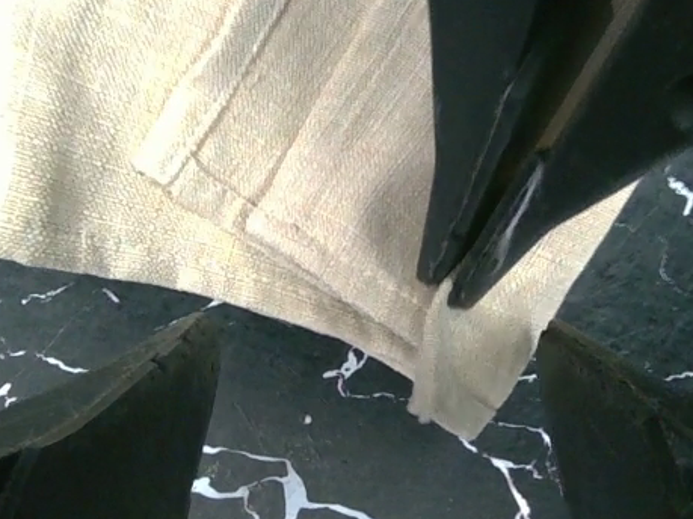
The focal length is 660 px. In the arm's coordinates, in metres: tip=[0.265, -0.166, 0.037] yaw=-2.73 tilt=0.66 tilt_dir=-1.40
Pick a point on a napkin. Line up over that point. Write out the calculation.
Napkin: pixel (135, 112)
Going straight down, the gripper lands at: (368, 316)
Error right in the picture ≈ -0.052 m
Error up in the picture ≈ 0.049 m
Picture right, in the arm's axes = (cos(yaw), sin(yaw)) = (cos(-2.73), sin(-2.73)) = (-0.916, -0.400)
Picture up, in the arm's axes = (-sin(yaw), cos(yaw)) = (0.400, -0.916)
Move = error right × picture right + error up × picture up = -0.052 × (-0.916, -0.400) + 0.049 × (0.400, -0.916) = (0.067, -0.024) m
Target = tip + move = (0.265, -0.166) + (0.067, -0.024) = (0.332, -0.190) m
Distance to move = √(0.067² + (-0.024)²) = 0.071 m
Lined up before the move (within 0.02 m)? 0.071 ≥ 0.02, so no
